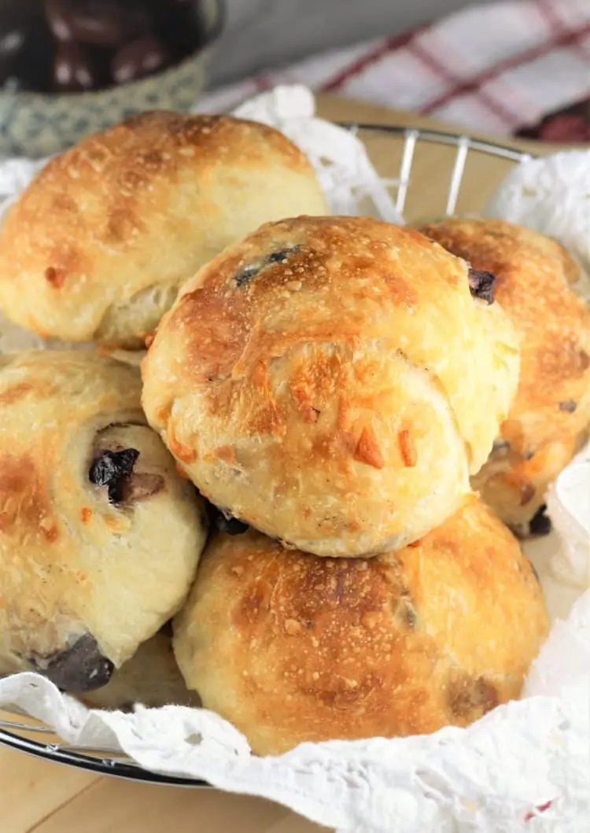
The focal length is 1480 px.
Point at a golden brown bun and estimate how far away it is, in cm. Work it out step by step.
Position in the image: (362, 633)
Edges: (177, 655), (544, 613)
Apparent size = √((544 - 177)² + (655 - 613)²) = 369 px
Physical size ≈ 8.6 cm
Depth = focal length × physical size / apparent size = 1480 × 8.6 / 369 = 34.5 cm
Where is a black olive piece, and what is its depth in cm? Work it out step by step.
Position in the image: (75, 666)
Edges: (33, 667), (113, 665)
Apparent size = √((113 - 33)² + (667 - 665)²) = 80 px
Physical size ≈ 1.8 cm
Depth = focal length × physical size / apparent size = 1480 × 1.8 / 80 = 33.3 cm
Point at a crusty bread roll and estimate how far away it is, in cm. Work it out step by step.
Position in the image: (333, 384)
Edges: (142, 374), (513, 391)
Apparent size = √((513 - 142)² + (391 - 374)²) = 371 px
Physical size ≈ 8.4 cm
Depth = focal length × physical size / apparent size = 1480 × 8.4 / 371 = 33.5 cm
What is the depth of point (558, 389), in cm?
38.4
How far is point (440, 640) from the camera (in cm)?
34.4
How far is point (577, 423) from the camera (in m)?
0.390
